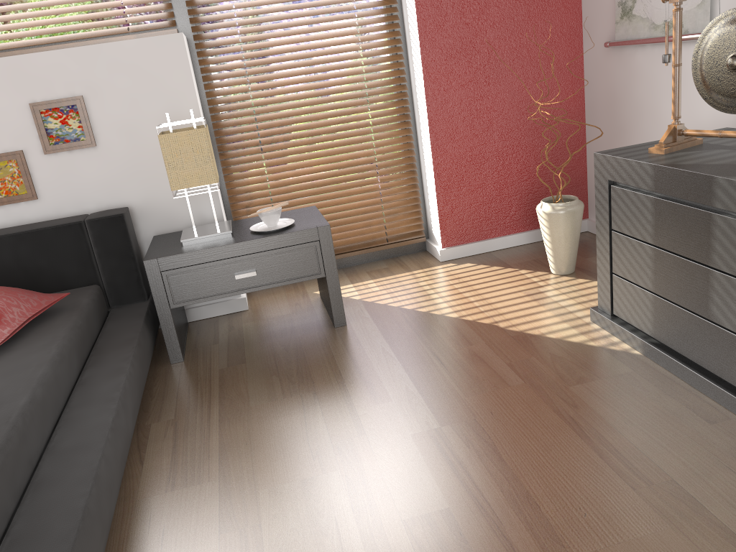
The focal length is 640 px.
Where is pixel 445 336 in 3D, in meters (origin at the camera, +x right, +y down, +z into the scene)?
(0.29, 0.22, 2.34)

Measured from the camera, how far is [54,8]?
2.71m

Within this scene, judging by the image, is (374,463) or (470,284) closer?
(374,463)

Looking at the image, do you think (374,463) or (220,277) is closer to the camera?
(374,463)

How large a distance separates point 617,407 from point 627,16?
172 centimetres

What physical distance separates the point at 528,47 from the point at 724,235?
1.69 m

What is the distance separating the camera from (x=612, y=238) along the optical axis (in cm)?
209

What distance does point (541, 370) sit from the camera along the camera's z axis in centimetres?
201

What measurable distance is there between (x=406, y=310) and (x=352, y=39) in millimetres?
1303

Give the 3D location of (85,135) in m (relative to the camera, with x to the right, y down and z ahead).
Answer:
(-1.14, -0.56, 2.56)

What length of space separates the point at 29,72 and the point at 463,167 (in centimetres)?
189

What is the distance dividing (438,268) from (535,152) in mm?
745

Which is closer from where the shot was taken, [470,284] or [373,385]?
[373,385]

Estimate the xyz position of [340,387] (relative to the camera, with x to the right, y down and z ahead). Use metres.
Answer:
(-0.09, 0.37, 2.09)

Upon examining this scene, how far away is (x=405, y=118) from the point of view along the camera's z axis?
122 inches

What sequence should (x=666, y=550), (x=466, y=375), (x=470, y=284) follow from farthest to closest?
(x=470, y=284) > (x=466, y=375) > (x=666, y=550)

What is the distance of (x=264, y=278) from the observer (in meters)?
2.45

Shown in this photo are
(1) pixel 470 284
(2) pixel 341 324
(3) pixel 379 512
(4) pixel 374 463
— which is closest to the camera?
(3) pixel 379 512

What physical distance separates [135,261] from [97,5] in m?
1.11

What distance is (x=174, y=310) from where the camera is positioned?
8.19 ft

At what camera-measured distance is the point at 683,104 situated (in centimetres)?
244

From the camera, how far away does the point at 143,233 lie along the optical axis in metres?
2.73

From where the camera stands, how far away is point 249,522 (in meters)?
1.53
